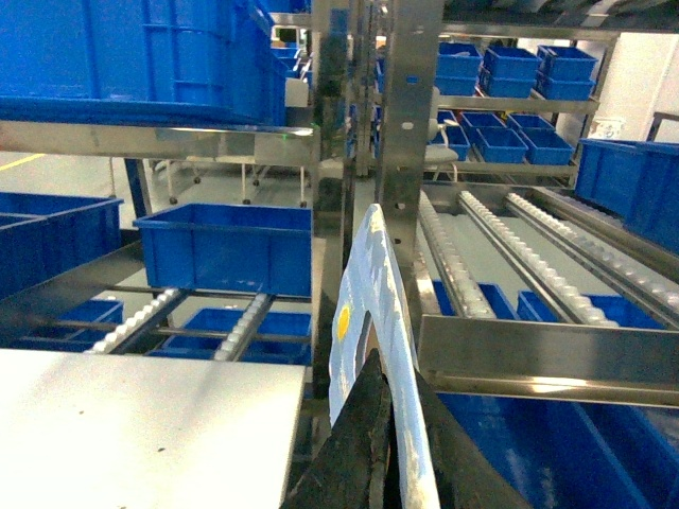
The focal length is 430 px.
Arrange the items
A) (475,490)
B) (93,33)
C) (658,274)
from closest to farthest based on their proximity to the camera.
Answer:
1. (475,490)
2. (93,33)
3. (658,274)

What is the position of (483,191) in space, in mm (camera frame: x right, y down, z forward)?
(404, -215, 1284)

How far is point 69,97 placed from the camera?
456 millimetres

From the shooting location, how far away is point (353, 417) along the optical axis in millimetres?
74

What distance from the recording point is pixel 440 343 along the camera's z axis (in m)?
0.48

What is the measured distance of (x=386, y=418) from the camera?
8.1cm

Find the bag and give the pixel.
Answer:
[370, 265]

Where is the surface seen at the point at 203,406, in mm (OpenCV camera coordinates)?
(-190, 188, 553)

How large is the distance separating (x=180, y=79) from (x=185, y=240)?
0.63m

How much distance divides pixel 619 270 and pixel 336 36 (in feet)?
2.06

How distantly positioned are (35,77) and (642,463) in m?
1.19

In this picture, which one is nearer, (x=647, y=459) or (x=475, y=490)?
(x=475, y=490)

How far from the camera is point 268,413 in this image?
548 mm

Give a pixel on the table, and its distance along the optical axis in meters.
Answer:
[128, 424], 0.524 meters

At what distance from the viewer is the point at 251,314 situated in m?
0.95

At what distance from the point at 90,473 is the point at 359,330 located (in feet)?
1.61

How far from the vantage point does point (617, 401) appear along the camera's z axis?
0.52 metres

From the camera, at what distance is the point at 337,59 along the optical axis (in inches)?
17.03

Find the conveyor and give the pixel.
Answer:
(529,245)

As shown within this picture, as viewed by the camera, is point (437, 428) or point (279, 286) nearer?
point (437, 428)
